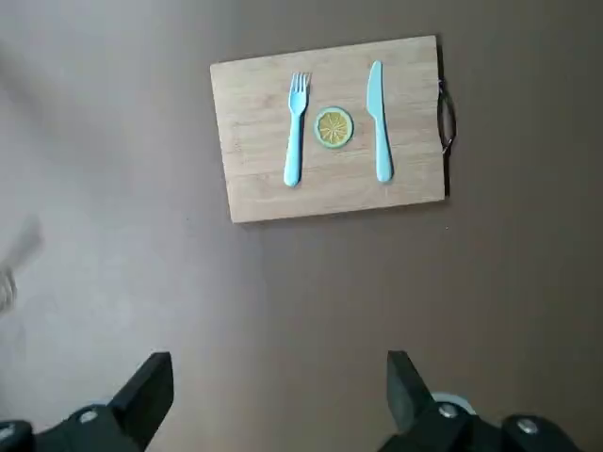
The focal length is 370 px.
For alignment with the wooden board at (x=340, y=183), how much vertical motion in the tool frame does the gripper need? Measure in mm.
up by 75 mm
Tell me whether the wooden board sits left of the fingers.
no
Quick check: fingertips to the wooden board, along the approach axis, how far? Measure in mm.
420 mm
